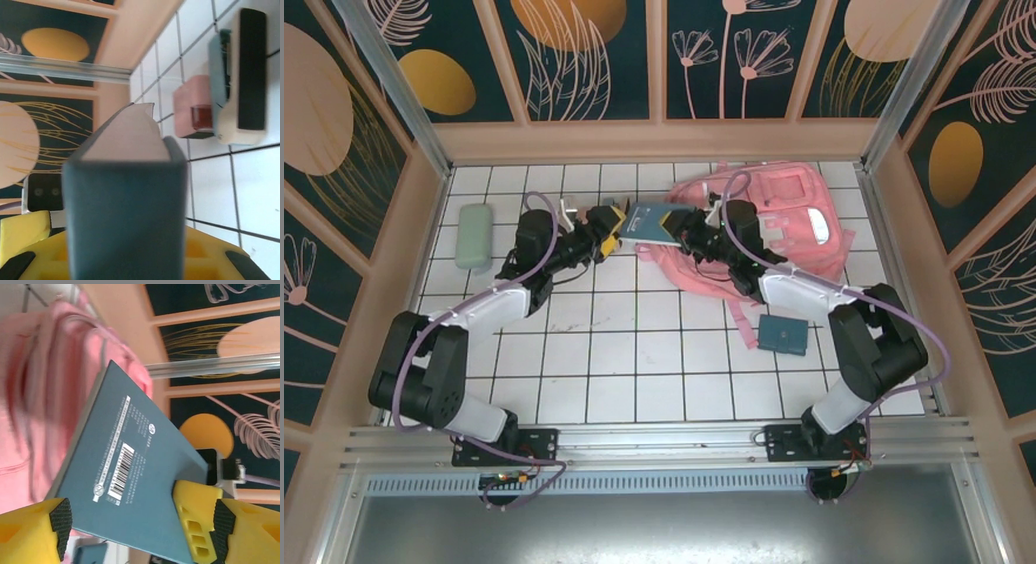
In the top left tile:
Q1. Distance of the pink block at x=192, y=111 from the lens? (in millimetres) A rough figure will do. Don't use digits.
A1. Three hundred eleven millimetres

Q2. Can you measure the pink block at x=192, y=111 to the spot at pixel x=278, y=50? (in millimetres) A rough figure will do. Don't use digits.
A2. One hundred thirteen millimetres

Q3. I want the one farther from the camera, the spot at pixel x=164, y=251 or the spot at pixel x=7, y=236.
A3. The spot at pixel x=7, y=236

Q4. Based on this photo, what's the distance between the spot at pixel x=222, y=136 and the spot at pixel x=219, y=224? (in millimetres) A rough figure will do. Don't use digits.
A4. One hundred thirty-nine millimetres

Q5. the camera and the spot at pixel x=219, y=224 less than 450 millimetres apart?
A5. Yep

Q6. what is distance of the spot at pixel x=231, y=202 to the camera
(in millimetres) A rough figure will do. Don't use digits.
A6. Three hundred fifteen millimetres

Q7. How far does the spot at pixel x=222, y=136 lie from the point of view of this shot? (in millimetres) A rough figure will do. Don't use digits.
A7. Two hundred seventy-seven millimetres

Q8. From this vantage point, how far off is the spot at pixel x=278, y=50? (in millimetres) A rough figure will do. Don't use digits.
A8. Two hundred fifty-eight millimetres

